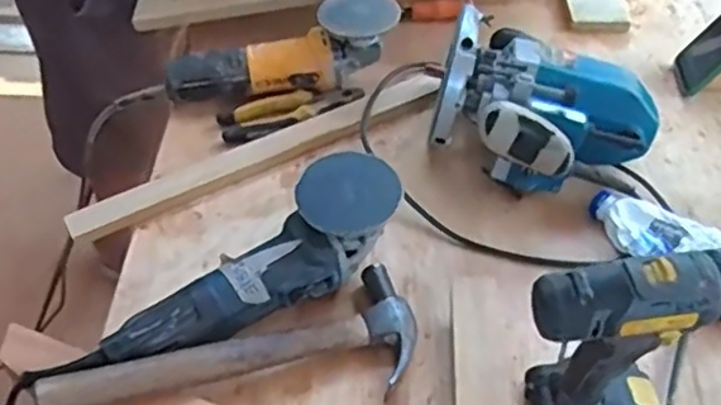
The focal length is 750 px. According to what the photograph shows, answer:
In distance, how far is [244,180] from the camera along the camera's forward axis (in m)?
0.838

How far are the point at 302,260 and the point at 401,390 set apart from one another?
0.147 m

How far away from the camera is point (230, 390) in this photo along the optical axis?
2.173ft

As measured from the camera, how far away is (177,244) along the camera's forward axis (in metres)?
0.778

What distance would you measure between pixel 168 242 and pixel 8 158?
4.026ft

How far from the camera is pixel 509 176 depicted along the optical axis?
80.5 centimetres

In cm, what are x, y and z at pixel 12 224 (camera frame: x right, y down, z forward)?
(-80.2, 5.1, 171.5)

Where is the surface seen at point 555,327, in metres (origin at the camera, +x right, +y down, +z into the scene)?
(0.133, 0.085, 0.506)

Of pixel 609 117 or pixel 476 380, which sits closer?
pixel 476 380

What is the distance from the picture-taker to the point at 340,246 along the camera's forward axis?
69.6 centimetres

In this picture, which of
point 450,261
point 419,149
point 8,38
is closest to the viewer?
point 450,261

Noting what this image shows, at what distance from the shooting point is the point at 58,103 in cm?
110.6

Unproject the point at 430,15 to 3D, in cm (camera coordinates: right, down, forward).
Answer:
(9.9, -26.3, 105.2)

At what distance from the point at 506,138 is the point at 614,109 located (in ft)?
0.480

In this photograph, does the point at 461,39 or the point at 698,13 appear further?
the point at 698,13

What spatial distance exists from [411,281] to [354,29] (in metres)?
0.319

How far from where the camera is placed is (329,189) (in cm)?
68.5

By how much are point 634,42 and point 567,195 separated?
339 millimetres

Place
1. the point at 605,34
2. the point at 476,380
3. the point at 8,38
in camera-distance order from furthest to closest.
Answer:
the point at 8,38
the point at 605,34
the point at 476,380

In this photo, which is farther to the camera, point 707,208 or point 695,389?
point 707,208

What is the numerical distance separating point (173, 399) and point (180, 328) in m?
0.060

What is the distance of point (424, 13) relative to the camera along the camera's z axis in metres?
1.050

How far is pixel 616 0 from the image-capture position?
106.9 centimetres
